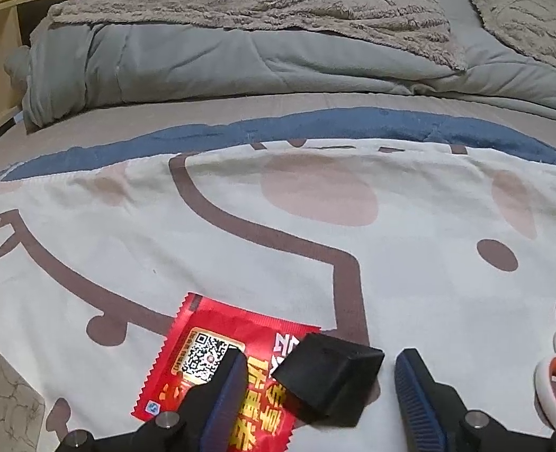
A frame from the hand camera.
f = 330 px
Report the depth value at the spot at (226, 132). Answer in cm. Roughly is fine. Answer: 24 centimeters
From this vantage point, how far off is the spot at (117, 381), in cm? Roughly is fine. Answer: 11 centimeters
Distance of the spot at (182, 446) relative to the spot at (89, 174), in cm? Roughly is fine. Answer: 20 centimeters
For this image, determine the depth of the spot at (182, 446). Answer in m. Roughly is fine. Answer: 0.06 meters
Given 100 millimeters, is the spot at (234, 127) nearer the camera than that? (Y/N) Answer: N
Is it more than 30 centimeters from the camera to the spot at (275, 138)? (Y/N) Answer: N
